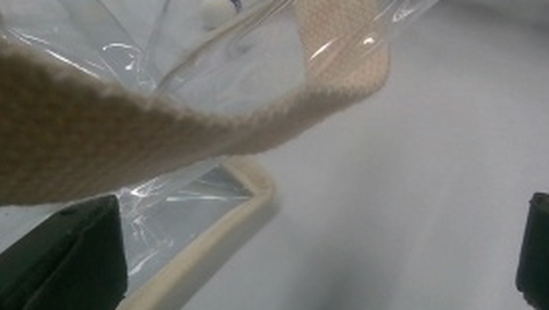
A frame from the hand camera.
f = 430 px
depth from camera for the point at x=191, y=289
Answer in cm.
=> The depth is 15 cm.
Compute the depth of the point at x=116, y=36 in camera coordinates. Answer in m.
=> About 0.28 m.
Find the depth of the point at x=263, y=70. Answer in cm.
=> The point at x=263, y=70 sits about 26 cm away.
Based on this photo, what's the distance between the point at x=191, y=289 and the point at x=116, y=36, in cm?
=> About 19 cm, straight-line.
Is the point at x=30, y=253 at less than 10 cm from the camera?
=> Yes.
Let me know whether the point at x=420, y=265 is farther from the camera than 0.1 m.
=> Yes.
